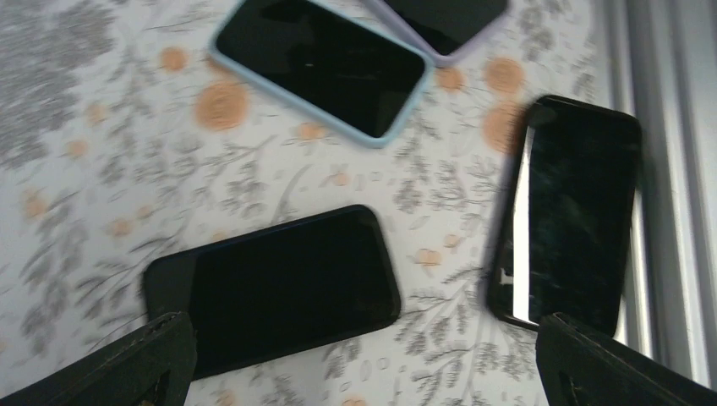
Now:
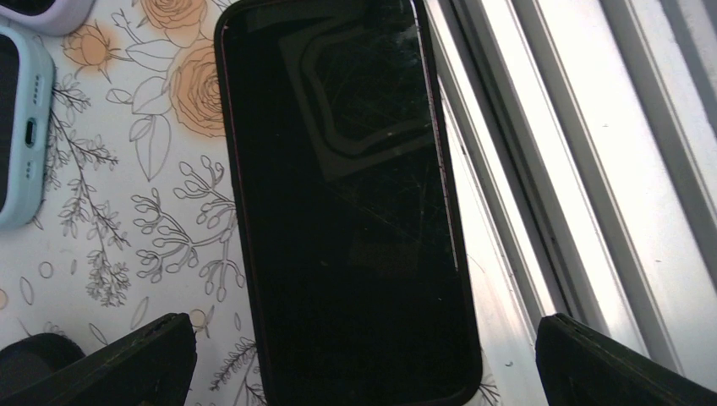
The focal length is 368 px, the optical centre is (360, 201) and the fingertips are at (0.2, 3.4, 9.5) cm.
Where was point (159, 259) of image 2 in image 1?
[442, 199]
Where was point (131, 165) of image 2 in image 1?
[446, 144]
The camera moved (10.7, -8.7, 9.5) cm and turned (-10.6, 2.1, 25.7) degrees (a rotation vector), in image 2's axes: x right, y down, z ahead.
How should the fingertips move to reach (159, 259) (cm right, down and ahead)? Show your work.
Match in image 1: (442, 199)
Lens distortion: small
Without the rotation = (442, 199) rotated by (10.6, -2.1, -25.7) degrees = (406, 99)
Disparity in x = 406 - 159 = 247 px
Pixels from centre = 406 - 360 = 46 px
Depth = (focal length * move right - pixels from centre * move ahead) / disparity = (368 * 10.7 - 46 * 9.5) / 247 = (3937.6 - 437) / 247 = 3500.6 / 247 = 14.2 cm
Right of the camera = (x - centre x) * depth / focal length = (159 - 360) * 14.2 / 368 = -7.8 cm
Down from the camera = (y - centre y) * depth / focal length = (259 - 201) * 14.2 / 368 = 2.2 cm
From the fingertips = (right, down, depth) - fingertips = (-7.8, 2.2, 14.2) - (0.2, 3.4, 9.5) = (-8.0, -1.2, 4.7) cm
Would the fingertips close on that exact spot? no
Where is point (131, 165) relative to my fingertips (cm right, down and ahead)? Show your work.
Match in image 1: (446, 144)
Lens distortion: small
Without the rotation = (446, 144) rotated by (10.6, -2.1, -25.7) degrees = (386, 43)
Disparity in x = 386 - 131 = 255 px
Pixels from centre = 386 - 360 = 26 px
Depth = (focal length * move right - pixels from centre * move ahead) / disparity = (368 * 10.7 - 26 * 9.5) / 255 = (3937.6 - 247) / 255 = 3690.6 / 255 = 14.5 cm
Right of the camera = (x - centre x) * depth / focal length = (131 - 360) * 14.5 / 368 = -9.0 cm
Down from the camera = (y - centre y) * depth / focal length = (165 - 201) * 14.5 / 368 = -1.4 cm
From the fingertips = (right, down, depth) - fingertips = (-9.0, -1.4, 14.5) - (0.2, 3.4, 9.5) = (-9.2, -4.8, 5.0) cm
Would the fingertips close on that exact spot? no
